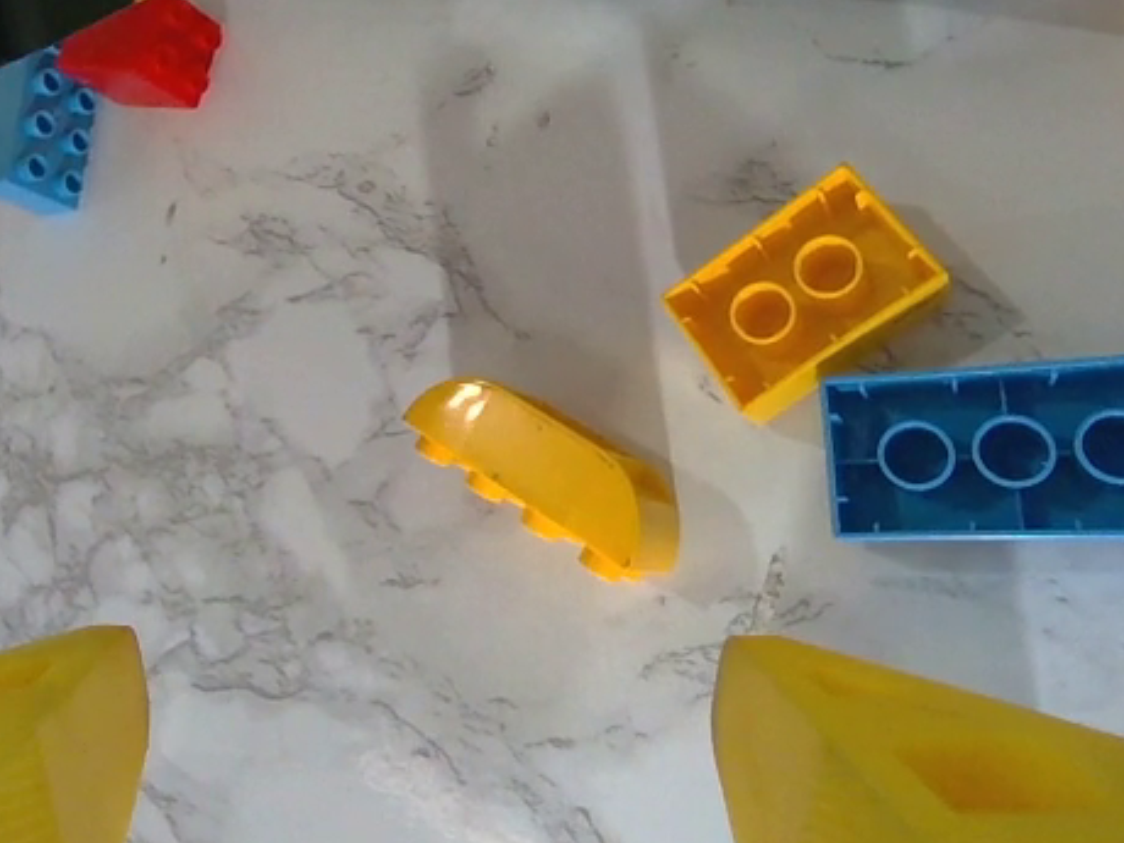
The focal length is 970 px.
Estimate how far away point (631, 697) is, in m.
0.22
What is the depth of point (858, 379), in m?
0.19
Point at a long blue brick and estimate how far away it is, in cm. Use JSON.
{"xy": [1012, 445], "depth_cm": 17.6}
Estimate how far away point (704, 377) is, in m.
0.23
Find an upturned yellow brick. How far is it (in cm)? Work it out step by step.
Pixel: (805, 291)
Opposite edges: (707, 364), (900, 223)
Span in pixels = √((900 − 707)² + (364 − 223)²) = 239 px
Physical span ≈ 4.7 cm
Depth = focal length × physical span ÷ span in pixels = 970 × 4.7 ÷ 239 = 19.1 cm
